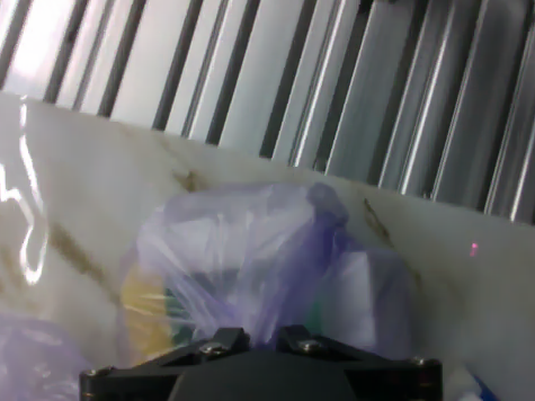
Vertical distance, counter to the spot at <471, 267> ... 0 cm
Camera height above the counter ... 29 cm
